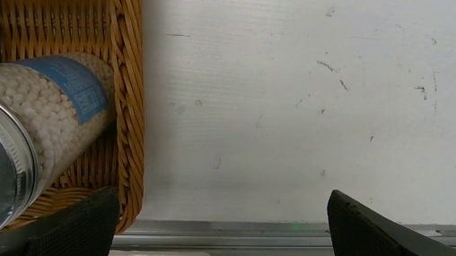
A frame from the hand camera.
In this picture, how far from the camera is the wicker tray at column 16, row 10? Give it in cm. Just the number. -> 23.4
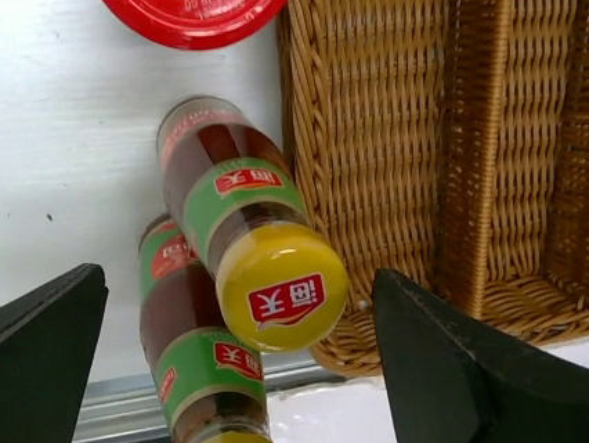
In this picture, how far from the camera is the wicker tray at column 476, row 64? Give it in cm. Just the number. -> 28.5
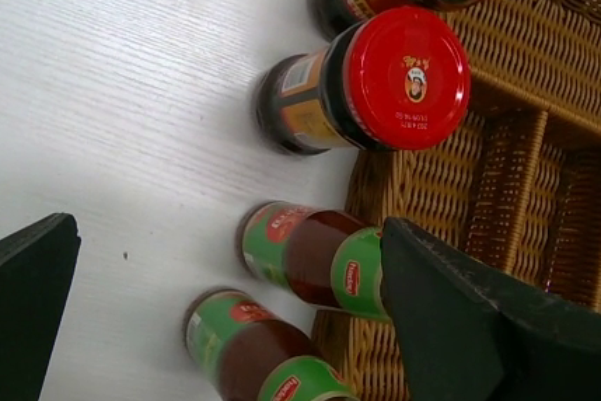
In this picture, how far from the camera is the dark jar at column 271, row 375? Give it in cm. Just the number. -> 23.5
